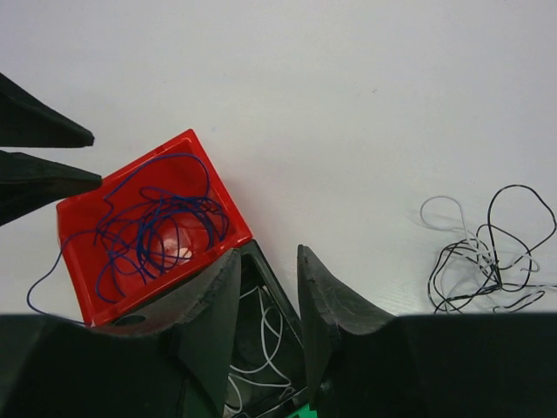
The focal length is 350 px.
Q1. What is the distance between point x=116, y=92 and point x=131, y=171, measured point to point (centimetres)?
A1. Approximately 19.9cm

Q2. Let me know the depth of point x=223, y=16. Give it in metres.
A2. Approximately 0.462m

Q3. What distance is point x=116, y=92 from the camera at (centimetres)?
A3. Approximately 44.3cm

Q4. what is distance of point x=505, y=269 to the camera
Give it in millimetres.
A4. Approximately 309mm

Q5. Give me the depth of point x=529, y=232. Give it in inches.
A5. Approximately 12.5in

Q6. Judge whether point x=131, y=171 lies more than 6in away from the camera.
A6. Yes

